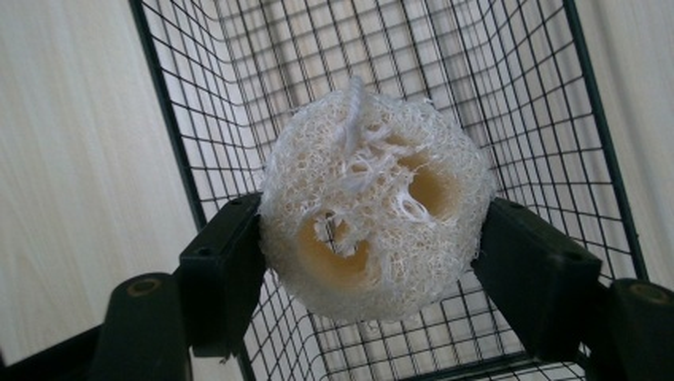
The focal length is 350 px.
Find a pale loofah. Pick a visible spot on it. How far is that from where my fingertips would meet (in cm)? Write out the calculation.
Where the fingertips would meet: at (363, 210), depth ≈ 11.2 cm
Pale loofah: at (377, 196), depth ≈ 7.3 cm
Forward = object depth - fingertip depth = 7.3 - 11.2 = -3.9 cm
Right of the fingertips ≈ 0.0 cm
Down from the fingertips ≈ -0.5 cm
Distance = √(forward² + right² + down²) = √((-3.9)² + 0.0² + (-0.5)²) = 3.9 cm
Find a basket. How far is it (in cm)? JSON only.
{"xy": [487, 57], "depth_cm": 18.9}
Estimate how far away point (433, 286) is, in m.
0.077
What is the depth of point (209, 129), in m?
0.206
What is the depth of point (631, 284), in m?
0.063
